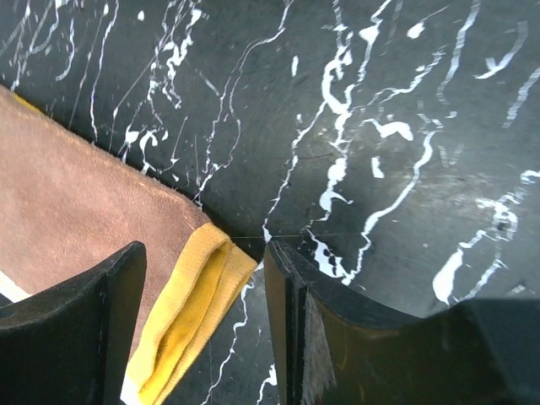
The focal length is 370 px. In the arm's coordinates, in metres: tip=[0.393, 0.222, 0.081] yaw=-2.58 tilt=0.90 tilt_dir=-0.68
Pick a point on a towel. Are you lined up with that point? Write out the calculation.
Towel: pixel (23, 206)
Where the gripper would land if it went straight down: (249, 231)
Offset right in the image ≈ -0.154 m
Offset up in the image ≈ 0.013 m
Image right, in the arm's axes = (cos(yaw), sin(yaw)) = (cos(-2.58), sin(-2.58)) = (-0.846, -0.533)
Image up, in the arm's axes = (-sin(yaw), cos(yaw)) = (0.533, -0.846)
Move = offset right × image right + offset up × image up = -0.154 × (-0.846, -0.533) + 0.013 × (0.533, -0.846) = (0.137, 0.071) m
New position = tip + move = (0.393, 0.222) + (0.137, 0.071) = (0.530, 0.293) m
Length of the move = √(0.137² + 0.071²) = 0.154 m
Lined up (within 0.02 m)? 0.154 ≥ 0.02, so no
